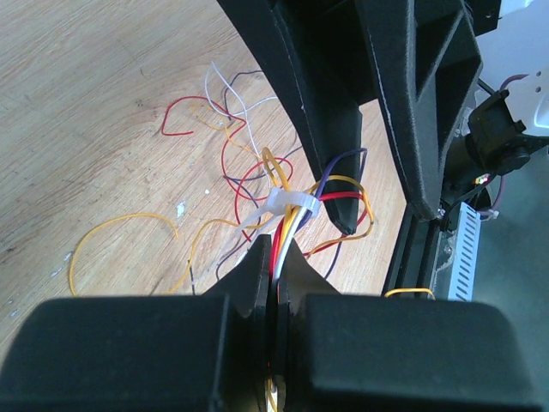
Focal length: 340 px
In this picture, how far from the camera is point (x=84, y=112)?
(A) 339 millimetres
(B) 703 millimetres
Answer:
A
please estimate depth for point (x=233, y=125)
(A) 2836 millimetres
(B) 407 millimetres
(C) 1485 millimetres
(D) 777 millimetres
Answer:
B
Which is closer: point (x=283, y=286), point (x=114, y=19)?
(A) point (x=283, y=286)
(B) point (x=114, y=19)
Answer:
A
What distance is point (x=43, y=76) from the camera at?
(A) 636 millimetres
(B) 1203 millimetres
(C) 2275 millimetres
(D) 336 millimetres
Answer:
D
Quick one: depth of point (x=82, y=152)?
(A) 323 millimetres
(B) 855 millimetres
(C) 1392 millimetres
(D) 526 millimetres
Answer:
A
What is the direct line distance between point (x=114, y=19) and point (x=84, y=112)?
(A) 141 millimetres
(B) 587 millimetres
(C) 288 millimetres
(D) 1195 millimetres
Answer:
A
